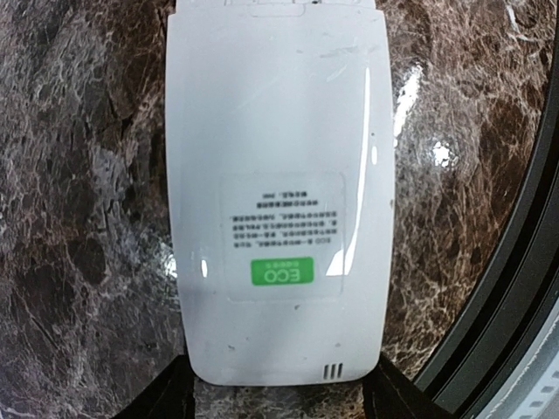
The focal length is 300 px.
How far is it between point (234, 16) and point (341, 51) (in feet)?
0.09

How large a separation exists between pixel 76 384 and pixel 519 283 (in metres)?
0.19

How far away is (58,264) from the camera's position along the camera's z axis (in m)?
0.09

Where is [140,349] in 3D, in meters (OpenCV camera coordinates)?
(-0.048, 0.051, 0.094)

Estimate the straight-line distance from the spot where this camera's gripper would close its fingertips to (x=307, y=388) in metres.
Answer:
0.01

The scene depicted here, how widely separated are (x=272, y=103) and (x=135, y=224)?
5.5 centimetres

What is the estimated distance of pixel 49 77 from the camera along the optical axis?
3.05 inches

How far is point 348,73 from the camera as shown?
62 millimetres

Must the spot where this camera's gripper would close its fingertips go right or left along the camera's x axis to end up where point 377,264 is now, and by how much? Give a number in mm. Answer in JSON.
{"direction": "right", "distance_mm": 23}

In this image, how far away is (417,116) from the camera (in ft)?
0.26

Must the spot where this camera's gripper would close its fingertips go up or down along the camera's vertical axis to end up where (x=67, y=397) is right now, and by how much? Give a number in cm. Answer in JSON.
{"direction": "down", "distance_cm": 3.6}

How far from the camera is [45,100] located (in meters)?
0.08

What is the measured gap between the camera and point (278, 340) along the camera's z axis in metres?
0.07

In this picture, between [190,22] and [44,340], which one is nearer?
[190,22]

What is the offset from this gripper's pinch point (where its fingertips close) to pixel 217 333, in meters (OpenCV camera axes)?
(-0.017, -0.022, -0.020)

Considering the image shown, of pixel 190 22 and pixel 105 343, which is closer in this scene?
pixel 190 22

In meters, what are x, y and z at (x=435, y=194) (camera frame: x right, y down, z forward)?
(0.051, -0.005, 0.084)

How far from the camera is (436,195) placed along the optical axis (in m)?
0.08

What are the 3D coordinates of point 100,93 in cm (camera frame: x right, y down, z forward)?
(-5.4, -3.7, 7.9)

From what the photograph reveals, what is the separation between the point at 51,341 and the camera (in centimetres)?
9.5

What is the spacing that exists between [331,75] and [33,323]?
0.471 feet

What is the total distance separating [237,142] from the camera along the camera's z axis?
0.07 m

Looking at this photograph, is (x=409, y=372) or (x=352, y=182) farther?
(x=409, y=372)

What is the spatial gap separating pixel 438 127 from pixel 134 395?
150mm
